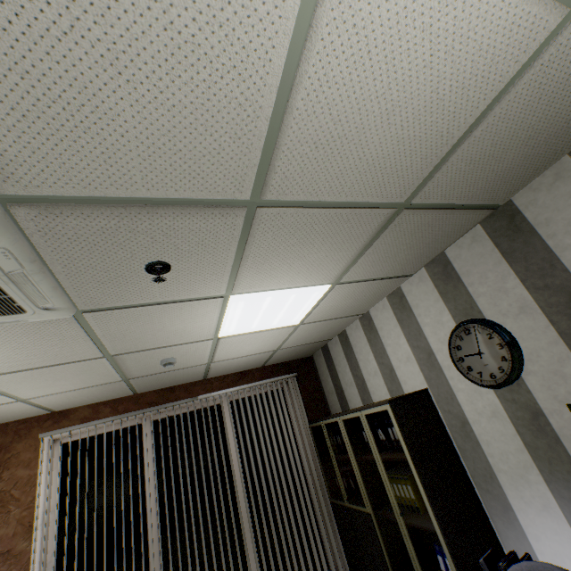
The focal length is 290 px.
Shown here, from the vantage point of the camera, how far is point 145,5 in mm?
720

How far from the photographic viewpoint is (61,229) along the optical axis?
4.12ft

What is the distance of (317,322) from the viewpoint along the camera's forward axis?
3596 mm

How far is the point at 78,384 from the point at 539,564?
4077mm

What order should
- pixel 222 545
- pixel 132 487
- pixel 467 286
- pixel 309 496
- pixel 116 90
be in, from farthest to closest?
pixel 309 496, pixel 132 487, pixel 222 545, pixel 467 286, pixel 116 90

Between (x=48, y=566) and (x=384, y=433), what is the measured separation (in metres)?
4.21

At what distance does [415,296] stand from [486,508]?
1.98 metres

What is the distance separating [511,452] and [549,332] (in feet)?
3.52

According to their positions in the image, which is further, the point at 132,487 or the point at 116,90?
the point at 132,487

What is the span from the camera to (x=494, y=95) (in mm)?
1261

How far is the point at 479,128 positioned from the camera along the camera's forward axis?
1407 mm

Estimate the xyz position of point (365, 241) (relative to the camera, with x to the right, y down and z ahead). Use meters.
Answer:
(0.59, -0.32, 2.10)

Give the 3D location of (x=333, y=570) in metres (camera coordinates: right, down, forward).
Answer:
(0.65, 3.89, 3.90)

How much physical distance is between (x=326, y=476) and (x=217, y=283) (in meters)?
3.80

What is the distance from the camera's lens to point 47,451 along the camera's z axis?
3.71m

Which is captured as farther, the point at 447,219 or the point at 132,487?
the point at 132,487

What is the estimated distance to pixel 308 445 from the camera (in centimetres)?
455

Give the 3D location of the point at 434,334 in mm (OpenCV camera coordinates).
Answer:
(1508, 491, 2881)

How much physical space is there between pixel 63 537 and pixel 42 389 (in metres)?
2.09

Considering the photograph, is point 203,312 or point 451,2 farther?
point 203,312

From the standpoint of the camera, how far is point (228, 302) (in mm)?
2383

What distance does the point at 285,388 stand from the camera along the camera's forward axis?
4.93 metres

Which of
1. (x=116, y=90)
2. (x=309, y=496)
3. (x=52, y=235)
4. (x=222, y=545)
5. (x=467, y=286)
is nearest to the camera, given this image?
(x=116, y=90)
